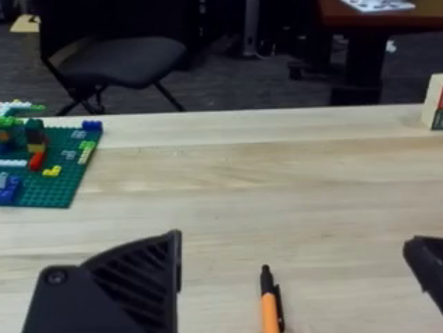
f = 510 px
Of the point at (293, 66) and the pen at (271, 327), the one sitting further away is the point at (293, 66).
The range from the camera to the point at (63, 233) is 18.0 inches.
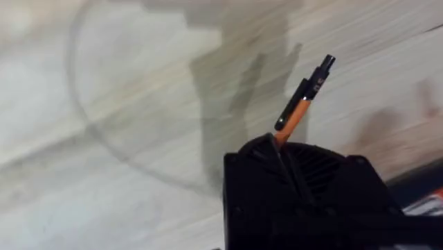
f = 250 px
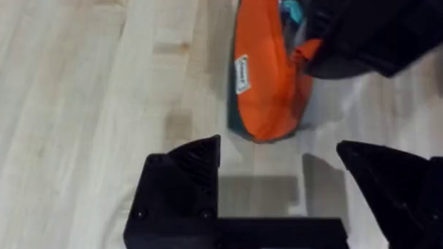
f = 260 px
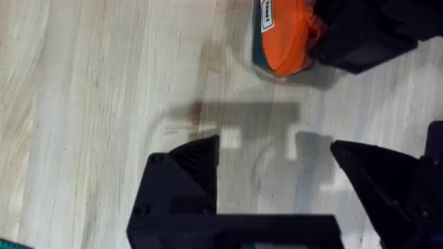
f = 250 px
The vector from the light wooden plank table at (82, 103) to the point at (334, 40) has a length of 12.5 inches.
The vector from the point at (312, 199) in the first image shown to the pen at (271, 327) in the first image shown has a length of 7.3 inches.
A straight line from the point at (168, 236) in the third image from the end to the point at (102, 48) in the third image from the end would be 8.4 inches long.
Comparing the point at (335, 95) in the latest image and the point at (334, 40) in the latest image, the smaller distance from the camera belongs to the point at (334, 40) in the latest image.
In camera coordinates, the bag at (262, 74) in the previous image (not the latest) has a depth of 9.3 inches.
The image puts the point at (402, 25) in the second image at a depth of 9.3 inches.
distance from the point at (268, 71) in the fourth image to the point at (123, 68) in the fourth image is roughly 7.7 inches
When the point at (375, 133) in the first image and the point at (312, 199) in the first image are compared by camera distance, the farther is the point at (375, 133) in the first image.
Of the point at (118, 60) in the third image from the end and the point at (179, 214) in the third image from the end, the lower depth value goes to the point at (118, 60) in the third image from the end.
